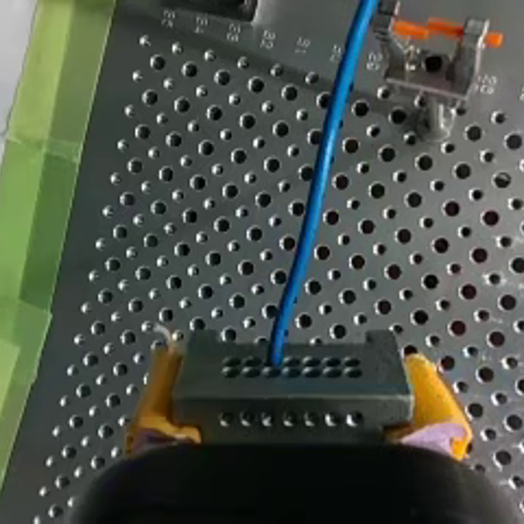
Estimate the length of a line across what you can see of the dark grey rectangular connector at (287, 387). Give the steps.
Actual size ≈ 4.1 cm
Edges: (175, 387), (409, 387)
Size in the image = 409 − 175 = 234 px
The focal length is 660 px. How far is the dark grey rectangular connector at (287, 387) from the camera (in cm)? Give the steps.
Distance from the camera = focal length × actual size / size in the image = 660 × 4.1 / 234 = 11.6 cm
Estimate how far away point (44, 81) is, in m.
0.393
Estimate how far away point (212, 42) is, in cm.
36.8
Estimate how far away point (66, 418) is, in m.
0.404
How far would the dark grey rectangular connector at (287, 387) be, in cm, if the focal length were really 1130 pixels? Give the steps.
Distance from the camera = focal length × actual size / size in the image = 1130 × 4.1 / 234 = 19.8 cm
